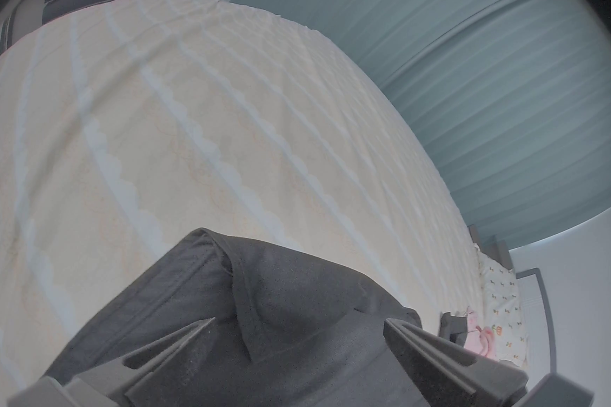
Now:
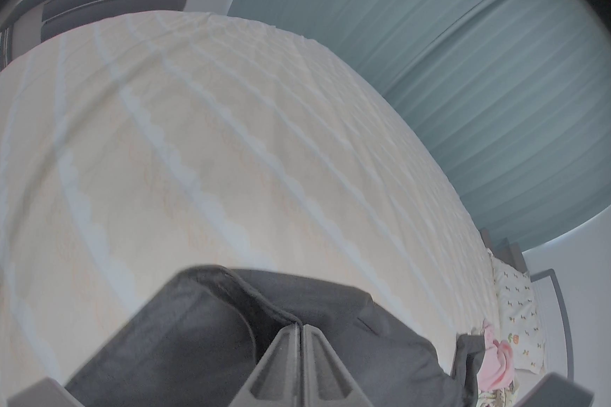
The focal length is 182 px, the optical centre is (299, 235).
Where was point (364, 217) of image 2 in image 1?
[357, 196]
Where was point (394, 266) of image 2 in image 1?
[383, 242]
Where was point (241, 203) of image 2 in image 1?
[255, 174]
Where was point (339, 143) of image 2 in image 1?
[338, 131]
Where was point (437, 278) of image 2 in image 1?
[423, 259]
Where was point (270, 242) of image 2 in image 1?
[279, 208]
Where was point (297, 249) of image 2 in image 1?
[301, 216]
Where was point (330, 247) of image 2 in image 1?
[328, 217]
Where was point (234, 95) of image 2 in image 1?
[246, 81]
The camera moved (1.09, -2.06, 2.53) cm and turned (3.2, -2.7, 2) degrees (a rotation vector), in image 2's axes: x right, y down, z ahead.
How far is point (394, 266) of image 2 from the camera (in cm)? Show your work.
Same point in image 1: (383, 242)
Lens distortion: too large to triangulate
Depth by eye ≈ 20.9 cm
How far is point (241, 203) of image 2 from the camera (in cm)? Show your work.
Same point in image 1: (255, 174)
Lens distortion: small
With the camera's turn undone = (255, 174) rotated by (-3.2, 2.7, -2) degrees = (263, 187)
Disparity in x = 263 - 241 = 22 px
Pixels from centre = 263 - 299 = -36 px
Depth = (focal length × move right - pixels from centre × move ahead) / disparity = (182 × 1.09 - (-36) × 2.53) / 22 = (198.38 - (-91.08)) / 22 = 289.46 / 22 = 13.2 cm
